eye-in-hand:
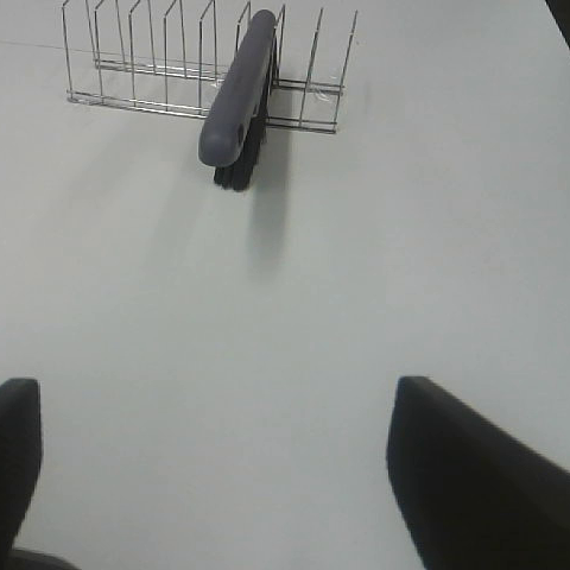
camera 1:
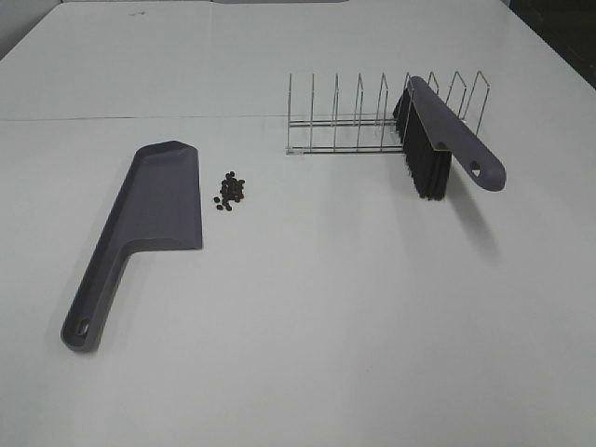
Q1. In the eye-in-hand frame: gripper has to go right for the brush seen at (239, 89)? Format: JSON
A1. {"estimate": true}

